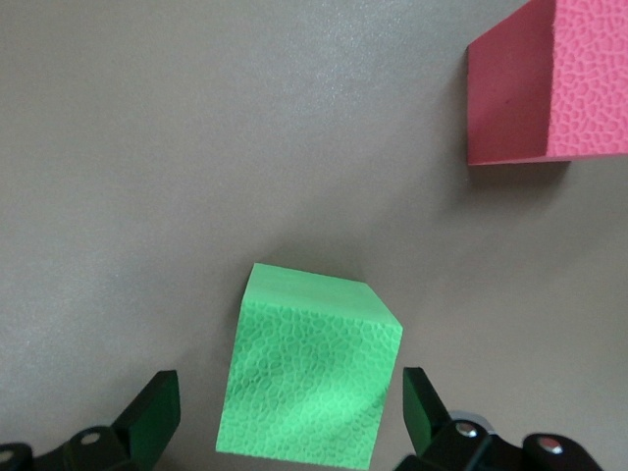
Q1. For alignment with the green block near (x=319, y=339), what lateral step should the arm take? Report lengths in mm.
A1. Right: 12 mm

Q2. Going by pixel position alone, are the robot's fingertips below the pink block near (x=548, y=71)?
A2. Yes

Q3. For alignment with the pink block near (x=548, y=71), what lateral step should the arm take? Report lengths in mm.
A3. Right: 94 mm

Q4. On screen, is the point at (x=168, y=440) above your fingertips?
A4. No

